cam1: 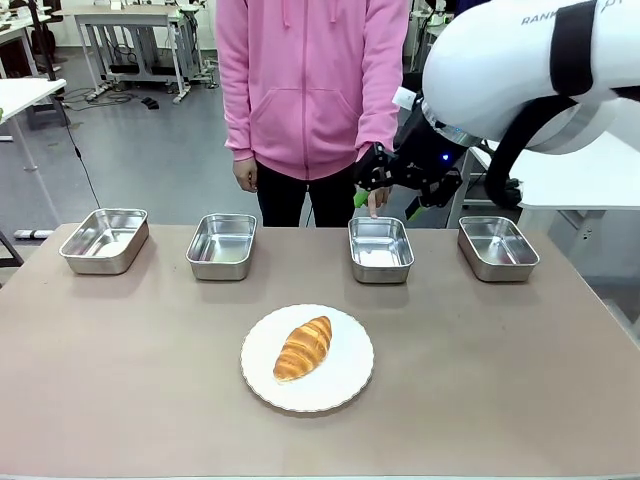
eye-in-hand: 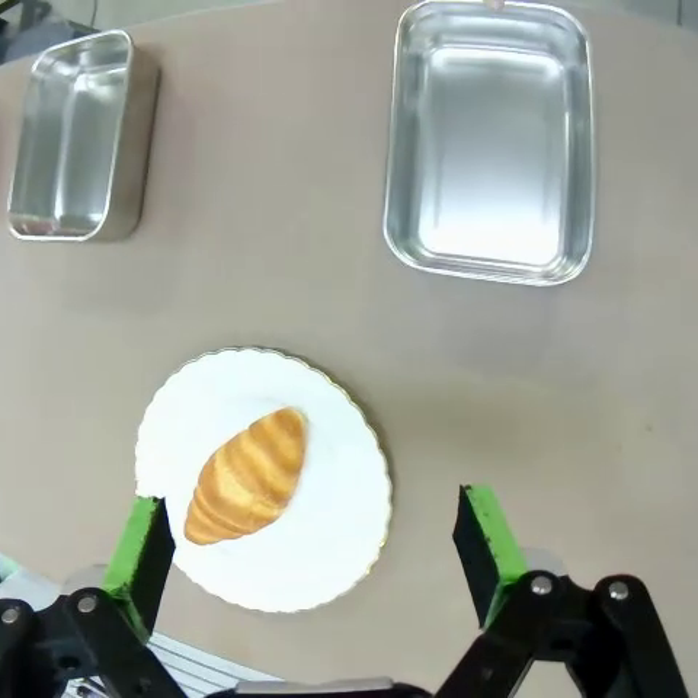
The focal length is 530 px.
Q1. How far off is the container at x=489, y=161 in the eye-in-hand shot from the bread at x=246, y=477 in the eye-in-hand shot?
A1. 28.5 cm

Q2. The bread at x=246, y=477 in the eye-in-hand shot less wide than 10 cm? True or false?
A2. true

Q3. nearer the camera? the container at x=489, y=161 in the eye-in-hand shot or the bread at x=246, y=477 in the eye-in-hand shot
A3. the container

